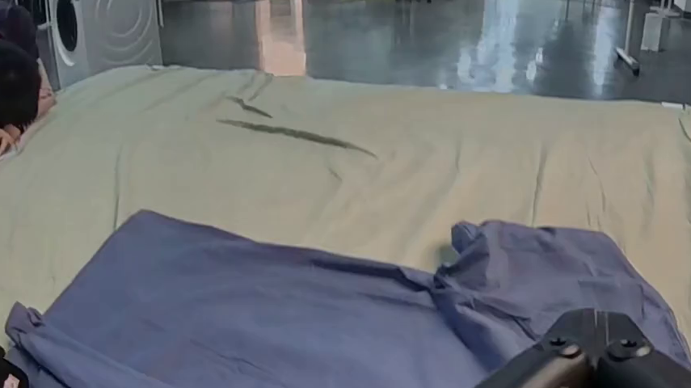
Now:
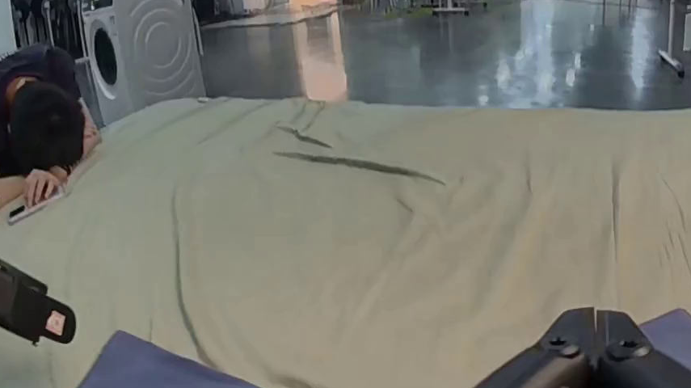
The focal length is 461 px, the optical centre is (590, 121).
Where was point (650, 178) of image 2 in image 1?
[578, 161]
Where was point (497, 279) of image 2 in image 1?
[412, 246]
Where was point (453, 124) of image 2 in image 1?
[394, 102]
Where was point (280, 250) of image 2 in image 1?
[213, 210]
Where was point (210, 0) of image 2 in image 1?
out of view
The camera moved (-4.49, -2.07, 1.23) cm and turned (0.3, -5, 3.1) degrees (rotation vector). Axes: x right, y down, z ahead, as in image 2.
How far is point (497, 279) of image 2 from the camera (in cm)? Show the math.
Same point in image 1: (412, 246)
Lens distortion: too large to triangulate
Depth ≈ 47.0 cm
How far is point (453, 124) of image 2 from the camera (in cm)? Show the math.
Same point in image 1: (394, 102)
Lens distortion: too large to triangulate
Depth ≈ 87.9 cm
